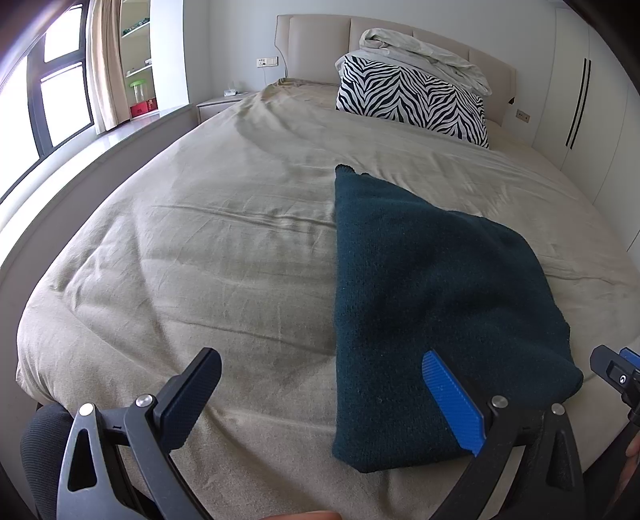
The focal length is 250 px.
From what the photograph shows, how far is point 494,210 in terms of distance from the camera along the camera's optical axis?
1.136 ft

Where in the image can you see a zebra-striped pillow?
[412, 102]

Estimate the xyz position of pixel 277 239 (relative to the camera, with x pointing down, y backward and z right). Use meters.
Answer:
(-0.038, -0.249, -0.044)

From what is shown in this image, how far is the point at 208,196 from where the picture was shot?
11.61 inches

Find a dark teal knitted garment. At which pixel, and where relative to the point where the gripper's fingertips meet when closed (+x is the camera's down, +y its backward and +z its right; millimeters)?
(425, 304), offset (-14, -42, 79)

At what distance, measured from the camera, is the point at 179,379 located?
0.258 ft

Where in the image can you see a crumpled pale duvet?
[425, 54]

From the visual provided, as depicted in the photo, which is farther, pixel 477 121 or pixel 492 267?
pixel 477 121

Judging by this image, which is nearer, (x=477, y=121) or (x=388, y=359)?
(x=388, y=359)

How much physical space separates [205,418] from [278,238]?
183 mm

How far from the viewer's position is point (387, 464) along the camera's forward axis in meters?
0.11

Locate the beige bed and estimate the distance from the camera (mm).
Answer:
[209, 257], 226 mm

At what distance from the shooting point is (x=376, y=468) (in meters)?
0.11

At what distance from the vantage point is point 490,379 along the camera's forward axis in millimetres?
131

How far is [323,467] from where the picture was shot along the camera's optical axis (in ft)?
0.39

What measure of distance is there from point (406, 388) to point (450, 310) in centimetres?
7.2

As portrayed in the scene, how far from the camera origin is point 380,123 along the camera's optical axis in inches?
25.12

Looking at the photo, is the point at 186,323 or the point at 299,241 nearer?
the point at 186,323

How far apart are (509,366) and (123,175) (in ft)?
5.29

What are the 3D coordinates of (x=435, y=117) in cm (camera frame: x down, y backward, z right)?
(-58.5, -68.8, 42.1)

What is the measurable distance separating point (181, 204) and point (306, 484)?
0.33 metres
